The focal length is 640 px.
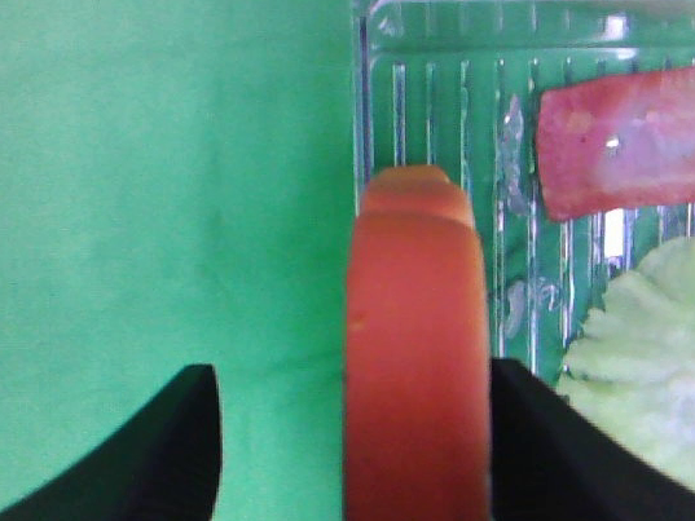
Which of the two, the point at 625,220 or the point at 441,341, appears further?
the point at 625,220

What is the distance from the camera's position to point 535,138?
20.6 cm

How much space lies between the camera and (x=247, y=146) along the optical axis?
202mm

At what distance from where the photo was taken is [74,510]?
0.073 metres

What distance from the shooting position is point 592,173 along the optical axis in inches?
8.18

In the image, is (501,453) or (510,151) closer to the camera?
(501,453)

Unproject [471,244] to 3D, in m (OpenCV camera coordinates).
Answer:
(0.017, -0.002, 0.090)

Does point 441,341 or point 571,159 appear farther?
point 571,159

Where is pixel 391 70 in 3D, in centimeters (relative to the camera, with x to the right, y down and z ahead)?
(1.4, -6.1, 20.2)

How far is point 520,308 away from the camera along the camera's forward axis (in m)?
0.215

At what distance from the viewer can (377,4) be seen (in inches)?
7.82

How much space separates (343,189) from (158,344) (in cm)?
7.9

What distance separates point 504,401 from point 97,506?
62 millimetres

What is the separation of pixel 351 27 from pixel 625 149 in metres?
0.097

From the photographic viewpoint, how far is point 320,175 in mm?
205

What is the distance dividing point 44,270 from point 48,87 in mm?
57

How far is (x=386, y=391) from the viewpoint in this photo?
80 mm

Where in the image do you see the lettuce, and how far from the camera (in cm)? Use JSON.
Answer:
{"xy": [686, 371], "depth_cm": 20.1}
